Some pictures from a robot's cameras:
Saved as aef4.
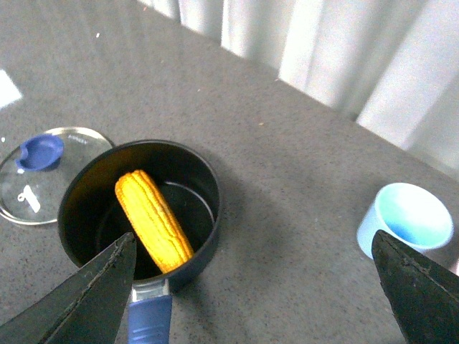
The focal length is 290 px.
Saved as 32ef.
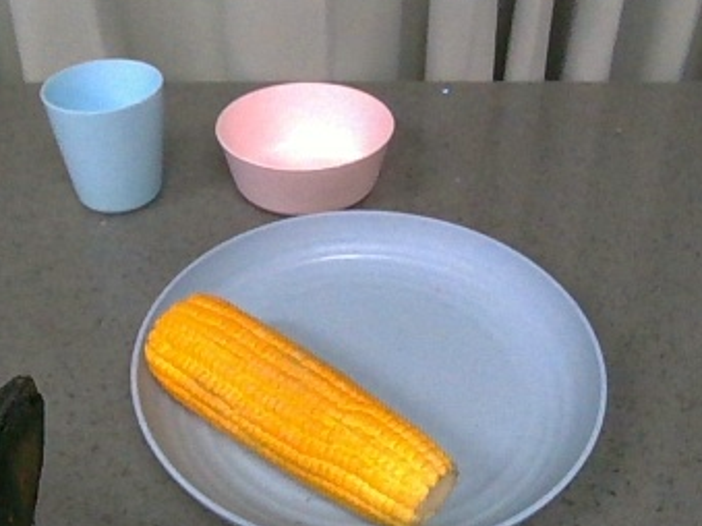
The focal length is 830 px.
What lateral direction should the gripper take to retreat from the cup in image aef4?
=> Left.
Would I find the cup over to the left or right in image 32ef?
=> Left.
